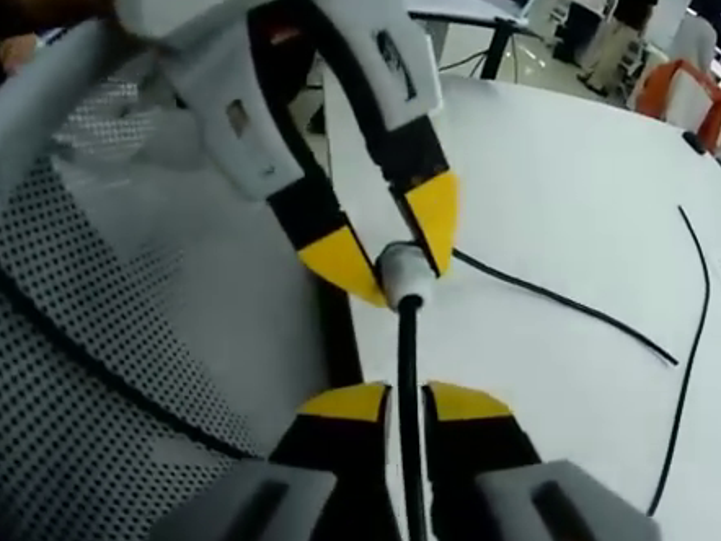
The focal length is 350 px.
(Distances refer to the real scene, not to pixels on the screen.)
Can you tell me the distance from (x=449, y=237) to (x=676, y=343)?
365 mm

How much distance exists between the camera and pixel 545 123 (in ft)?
1.604

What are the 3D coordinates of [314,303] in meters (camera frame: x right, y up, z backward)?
(-0.038, -0.028, -0.280)

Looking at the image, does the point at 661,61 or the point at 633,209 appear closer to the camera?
the point at 633,209

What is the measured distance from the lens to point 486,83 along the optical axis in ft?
1.799

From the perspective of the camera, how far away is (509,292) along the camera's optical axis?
0.296 m

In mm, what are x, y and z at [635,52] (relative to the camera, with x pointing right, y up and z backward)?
(2961, 2354, -2280)

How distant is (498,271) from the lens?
301mm

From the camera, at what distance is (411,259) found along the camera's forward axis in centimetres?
13.7

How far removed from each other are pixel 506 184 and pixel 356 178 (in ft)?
0.599

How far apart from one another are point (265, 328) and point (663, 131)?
104.8cm

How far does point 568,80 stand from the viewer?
108.00 inches

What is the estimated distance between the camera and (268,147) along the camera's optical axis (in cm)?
10.3

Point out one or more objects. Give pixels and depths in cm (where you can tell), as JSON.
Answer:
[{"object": "gland", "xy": [403, 269], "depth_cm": 13.4}, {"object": "cable", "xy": [408, 346]}]

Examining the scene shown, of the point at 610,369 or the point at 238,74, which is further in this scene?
the point at 610,369

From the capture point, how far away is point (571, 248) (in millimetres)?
332

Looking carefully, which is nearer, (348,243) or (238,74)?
(238,74)

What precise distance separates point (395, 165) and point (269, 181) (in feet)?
0.143
